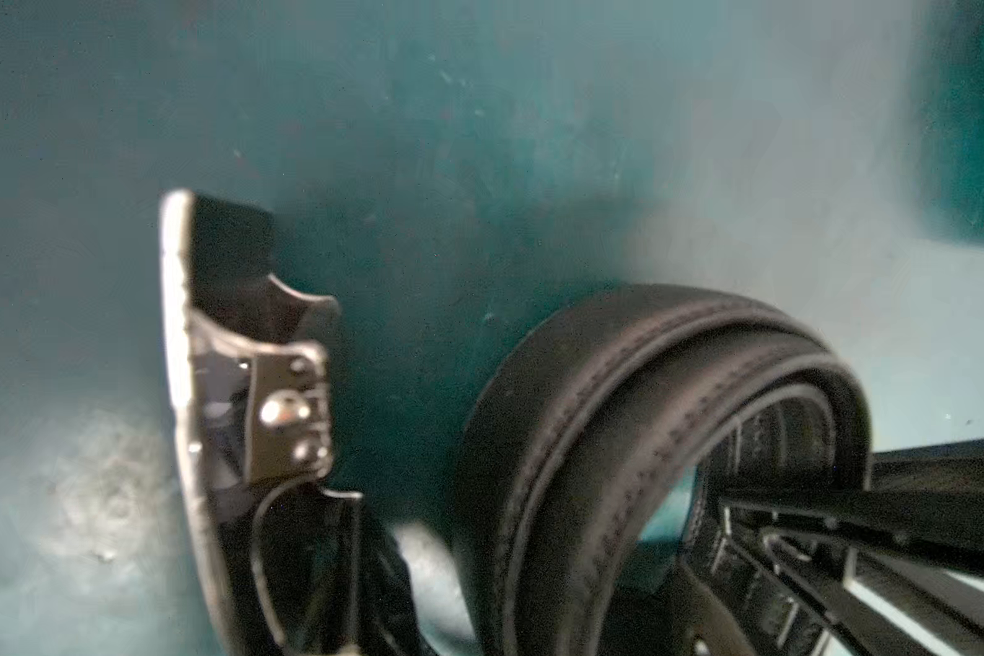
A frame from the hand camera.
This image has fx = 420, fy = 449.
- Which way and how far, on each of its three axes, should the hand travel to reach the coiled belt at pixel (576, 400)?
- About 1.5 cm to the right, 4.9 cm up and 0.1 cm forward.
